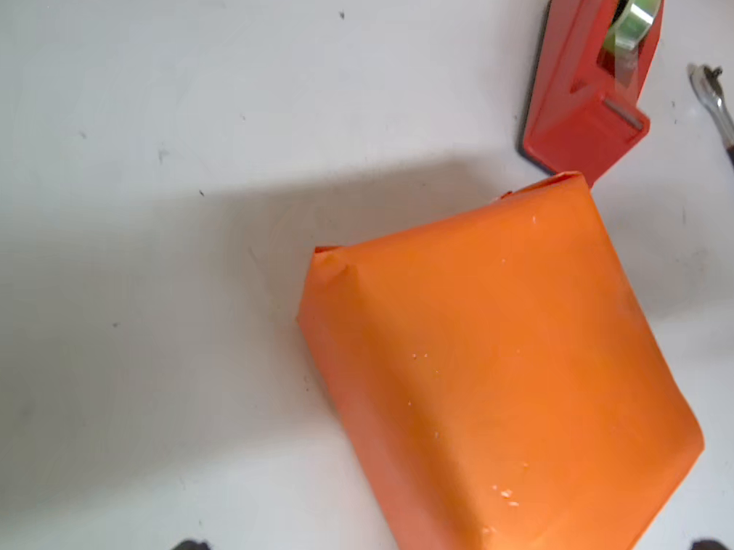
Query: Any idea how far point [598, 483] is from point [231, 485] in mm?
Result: 151 millimeters.
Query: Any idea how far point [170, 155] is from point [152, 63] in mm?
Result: 44 millimeters.
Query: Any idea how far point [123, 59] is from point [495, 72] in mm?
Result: 221 millimeters.
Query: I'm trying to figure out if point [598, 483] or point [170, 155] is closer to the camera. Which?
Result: Point [598, 483].
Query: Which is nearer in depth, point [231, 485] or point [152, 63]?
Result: Point [231, 485].
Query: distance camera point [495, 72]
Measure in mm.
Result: 334 millimeters.
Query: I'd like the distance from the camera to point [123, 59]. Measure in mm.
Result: 245 millimeters.
